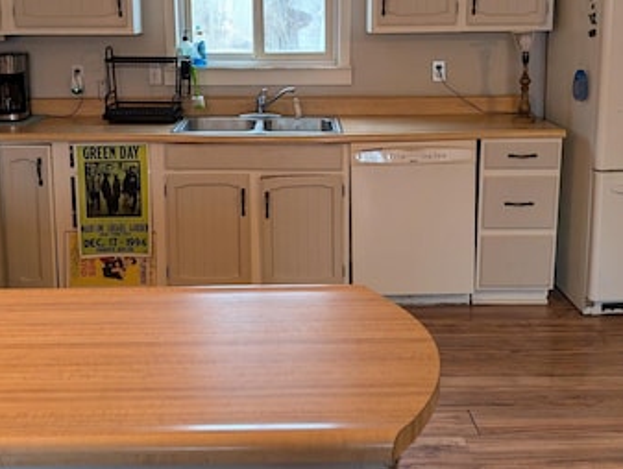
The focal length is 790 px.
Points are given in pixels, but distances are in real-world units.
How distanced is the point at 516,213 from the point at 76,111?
2.29m

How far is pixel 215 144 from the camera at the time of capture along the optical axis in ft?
11.7

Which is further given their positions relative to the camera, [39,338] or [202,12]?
[202,12]

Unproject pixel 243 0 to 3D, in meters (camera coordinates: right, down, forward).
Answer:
(-0.36, -1.24, 4.07)

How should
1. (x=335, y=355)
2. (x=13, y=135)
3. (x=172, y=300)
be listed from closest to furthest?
(x=335, y=355)
(x=172, y=300)
(x=13, y=135)

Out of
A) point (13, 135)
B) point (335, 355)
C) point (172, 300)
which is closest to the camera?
point (335, 355)

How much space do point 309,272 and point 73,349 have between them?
2.57m

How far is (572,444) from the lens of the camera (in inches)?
105

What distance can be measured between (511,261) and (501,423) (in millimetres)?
1150

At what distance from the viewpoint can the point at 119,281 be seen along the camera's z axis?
12.2 feet

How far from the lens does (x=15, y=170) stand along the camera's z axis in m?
3.58

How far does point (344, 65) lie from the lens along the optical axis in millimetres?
4080

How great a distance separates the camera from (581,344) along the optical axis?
11.3 ft

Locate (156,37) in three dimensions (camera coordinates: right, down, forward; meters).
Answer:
(-0.81, -1.03, 4.01)

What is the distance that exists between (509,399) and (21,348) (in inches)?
85.6

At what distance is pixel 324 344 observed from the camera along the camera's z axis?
1.20 metres

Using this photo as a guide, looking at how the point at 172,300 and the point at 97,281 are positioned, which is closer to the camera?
the point at 172,300

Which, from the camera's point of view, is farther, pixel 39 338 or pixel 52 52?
pixel 52 52

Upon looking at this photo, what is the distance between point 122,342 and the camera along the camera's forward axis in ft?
3.95

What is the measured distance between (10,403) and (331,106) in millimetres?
3277

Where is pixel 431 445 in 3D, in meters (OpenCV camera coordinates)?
(0.39, 0.69, 2.66)

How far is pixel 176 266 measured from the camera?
3.71m

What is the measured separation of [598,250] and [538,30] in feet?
3.67
